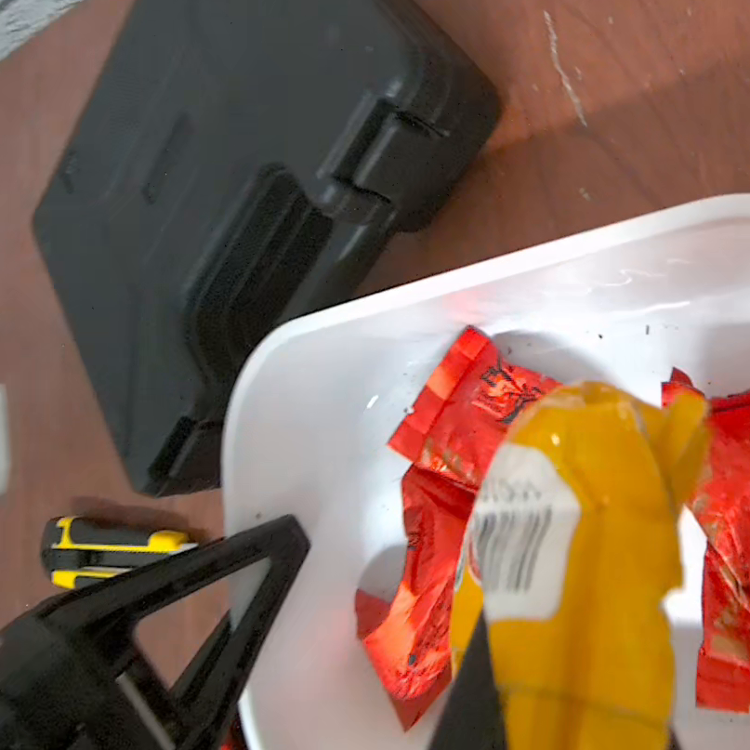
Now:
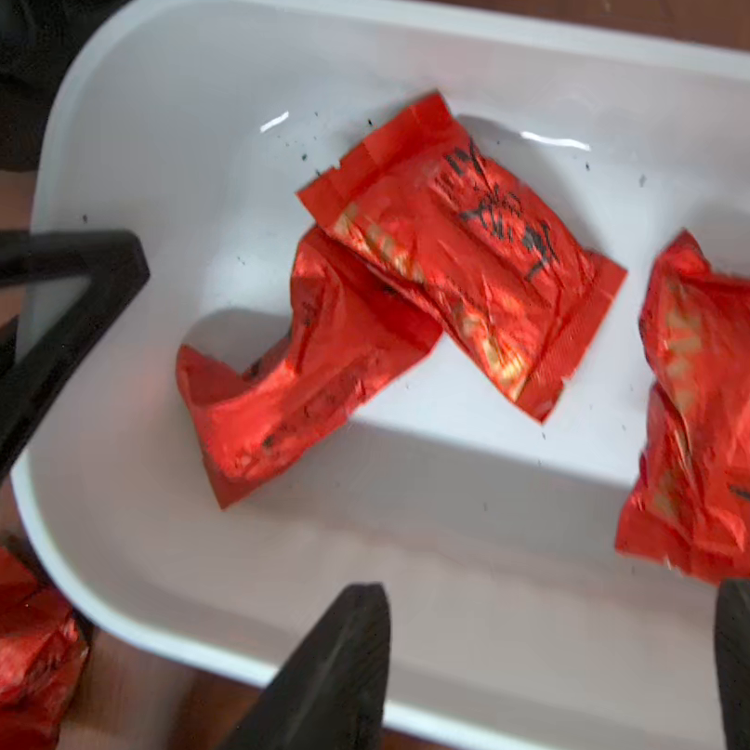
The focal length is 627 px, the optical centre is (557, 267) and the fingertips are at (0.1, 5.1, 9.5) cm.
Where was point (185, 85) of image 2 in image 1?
[304, 393]
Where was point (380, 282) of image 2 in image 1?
[466, 493]
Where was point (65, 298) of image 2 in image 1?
[256, 579]
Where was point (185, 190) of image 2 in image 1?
[327, 467]
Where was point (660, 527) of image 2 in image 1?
[738, 673]
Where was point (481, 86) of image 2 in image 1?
[499, 310]
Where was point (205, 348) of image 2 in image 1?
[370, 588]
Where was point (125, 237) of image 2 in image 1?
[285, 521]
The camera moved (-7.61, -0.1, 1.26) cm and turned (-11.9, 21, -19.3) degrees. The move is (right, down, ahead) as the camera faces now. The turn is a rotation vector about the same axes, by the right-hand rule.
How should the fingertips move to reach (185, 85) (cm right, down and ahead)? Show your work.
In image 1: (304, 393)
Lens distortion: small
Without the rotation = (304, 393) rotated by (11.9, -21, 19.3) degrees = (-34, 118)
Parallax in x = -34 − 185 = -219 px
Pixels from centre = -34 − 557 = -591 px
Depth = (focal length × move right − pixels from centre × move ahead) / parallax = (627 × (-7.61) − (-591) × 1.26) / (-219) = (-4771.47 − (-744.66)) / (-219) = -4026.81 / (-219) = 18.4 cm
Right of the camera ≈ -10.9 cm
Down from the camera ≈ -5.0 cm
From the fingertips = (right, down, depth) − fingertips = (-10.9, -5.0, 18.4) − (0.1, 5.1, 9.5) = (-11.0, -10.1, 8.9) cm
Between the fingers? no
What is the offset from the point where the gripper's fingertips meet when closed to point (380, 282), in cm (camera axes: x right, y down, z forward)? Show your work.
In image 1: (466, 493)
Lens distortion: small
Without the rotation = (466, 493) rotated by (11.9, -21, 19.3) degrees = (162, 290)
Parallax in x = 162 − 380 = -218 px
Pixels from centre = 162 − 557 = -395 px
Depth = (focal length × move right − pixels from centre × move ahead) / parallax = (627 × (-7.61) − (-395) × 1.26) / (-218) = (-4771.47 − (-497.7)) / (-218) = -4273.77 / (-218) = 19.6 cm
Right of the camera = (x − centre x) × depth / focal length = (380 − 557) × 19.6 / 627 = -5.5 cm
Down from the camera = (y − centre y) × depth / focal length = (282 − 267) × 19.6 / 627 = 0.5 cm
From the fingertips = (right, down, depth) − fingertips = (-5.5, 0.5, 19.6) − (0.1, 5.1, 9.5) = (-5.6, -4.6, 10.1) cm
Between the fingers? no
